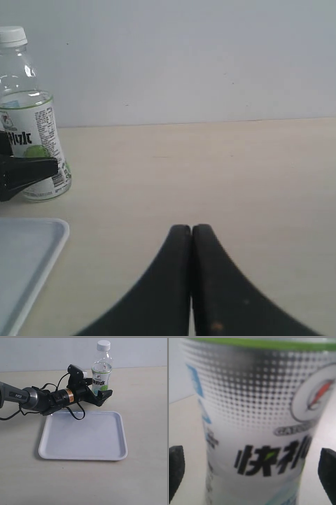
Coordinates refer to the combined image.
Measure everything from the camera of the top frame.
Does the bottle seen at (31, 132) lie closer than 34 in to the tips of the claw? Answer yes or no. yes
